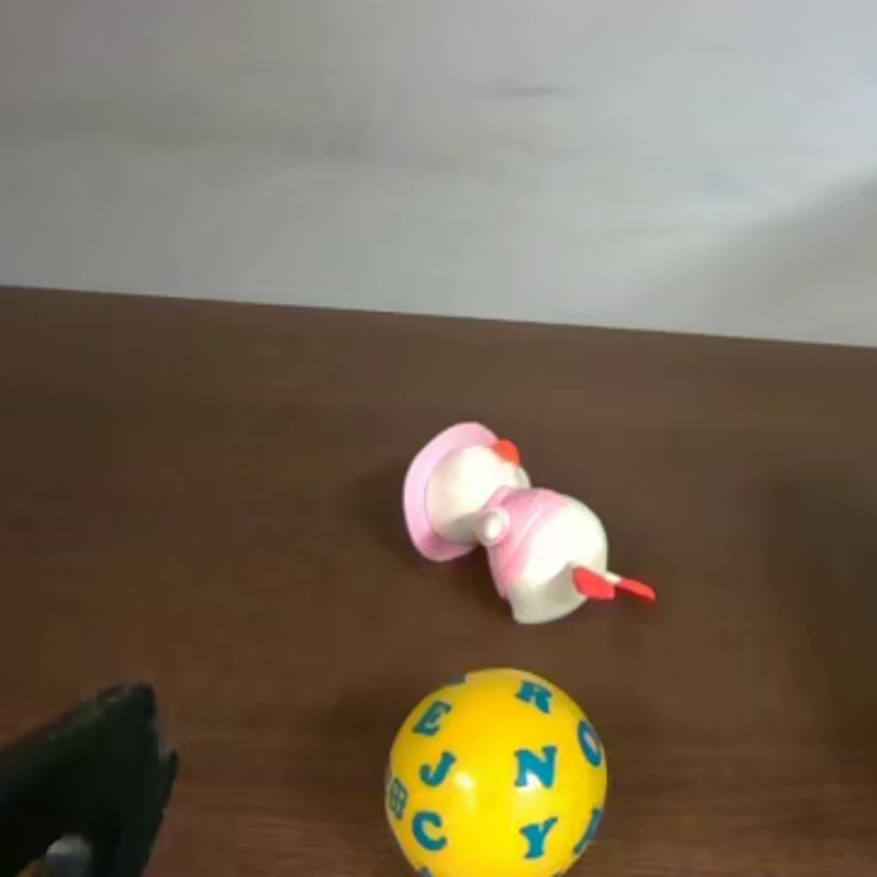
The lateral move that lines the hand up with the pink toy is 3 cm to the left.
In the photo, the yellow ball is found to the left of the gripper.
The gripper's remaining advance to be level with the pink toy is 23 cm.
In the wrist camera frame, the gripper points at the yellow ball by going down.
